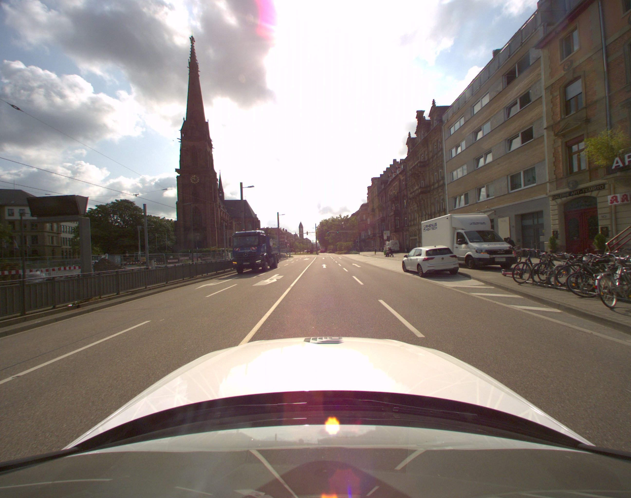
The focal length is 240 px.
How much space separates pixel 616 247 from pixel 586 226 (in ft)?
7.38

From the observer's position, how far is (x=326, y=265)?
72.6 feet

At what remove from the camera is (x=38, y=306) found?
21.6 feet

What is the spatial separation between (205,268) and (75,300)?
8.46m

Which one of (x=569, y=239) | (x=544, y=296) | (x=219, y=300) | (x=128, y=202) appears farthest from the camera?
(x=128, y=202)

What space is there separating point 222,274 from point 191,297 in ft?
28.2

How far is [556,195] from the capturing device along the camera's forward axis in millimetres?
16075

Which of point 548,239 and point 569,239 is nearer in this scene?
point 569,239

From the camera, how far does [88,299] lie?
821 cm

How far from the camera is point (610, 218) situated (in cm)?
1332

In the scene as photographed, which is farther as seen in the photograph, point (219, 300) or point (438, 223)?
point (438, 223)

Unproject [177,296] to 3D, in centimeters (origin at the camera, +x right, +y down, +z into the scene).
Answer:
(-586, 196, 967)

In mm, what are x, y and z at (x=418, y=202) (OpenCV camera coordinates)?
(16113, -7367, 38732)

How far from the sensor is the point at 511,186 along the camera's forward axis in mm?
20969

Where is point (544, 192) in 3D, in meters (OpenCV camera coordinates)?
(16.18, -3.94, 17.00)

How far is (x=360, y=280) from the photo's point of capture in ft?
36.3

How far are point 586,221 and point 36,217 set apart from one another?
4845 inches

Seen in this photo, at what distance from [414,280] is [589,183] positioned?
12.5 m

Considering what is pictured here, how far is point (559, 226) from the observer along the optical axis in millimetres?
16656

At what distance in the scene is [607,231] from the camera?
13.4 metres

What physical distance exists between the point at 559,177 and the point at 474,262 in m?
10.5

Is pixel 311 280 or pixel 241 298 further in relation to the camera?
pixel 311 280

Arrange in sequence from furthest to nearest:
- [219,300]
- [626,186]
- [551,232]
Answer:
[551,232], [626,186], [219,300]
